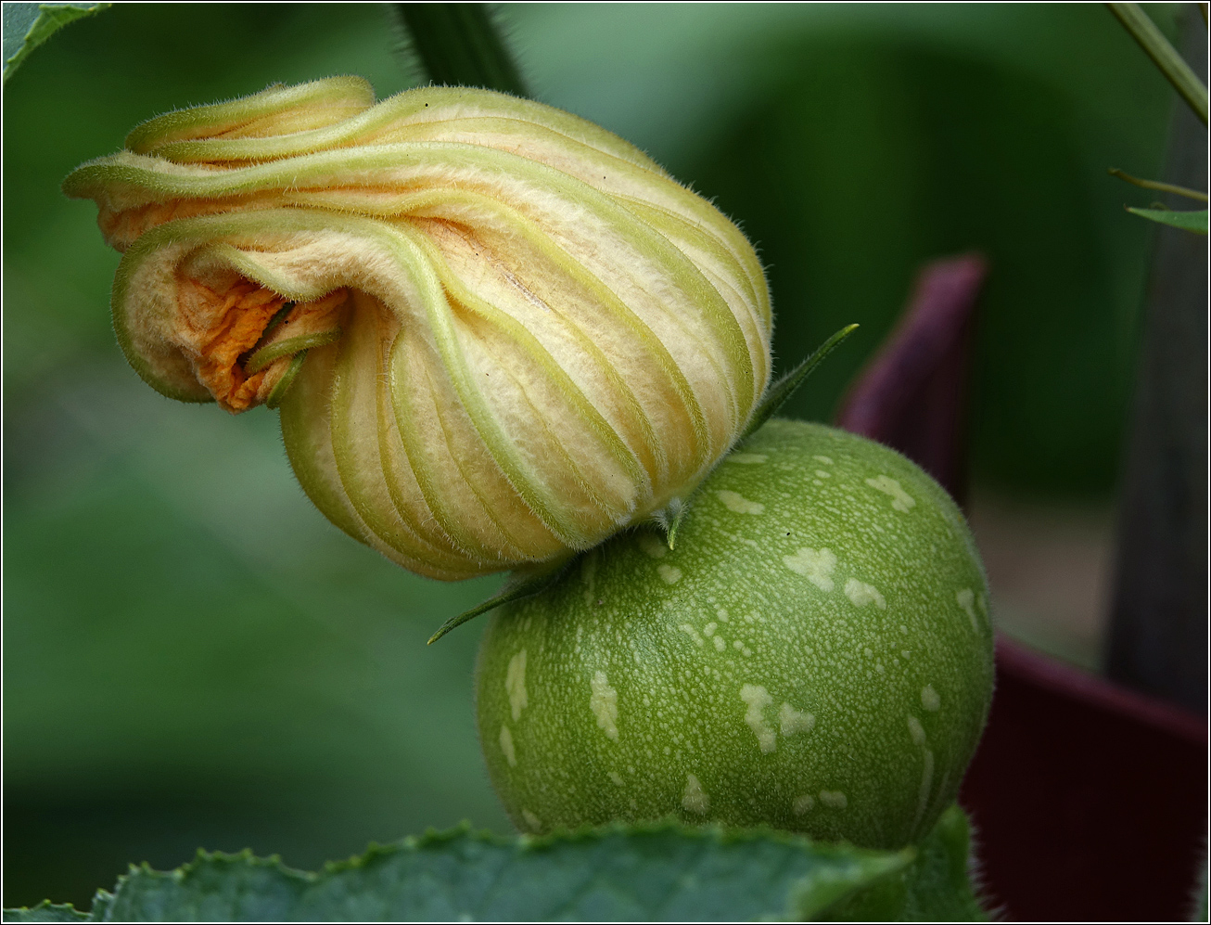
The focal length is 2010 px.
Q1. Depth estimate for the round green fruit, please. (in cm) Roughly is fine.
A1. 19

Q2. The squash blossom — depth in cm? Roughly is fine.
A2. 18

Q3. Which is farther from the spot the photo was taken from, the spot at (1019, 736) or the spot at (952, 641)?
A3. spot at (1019, 736)

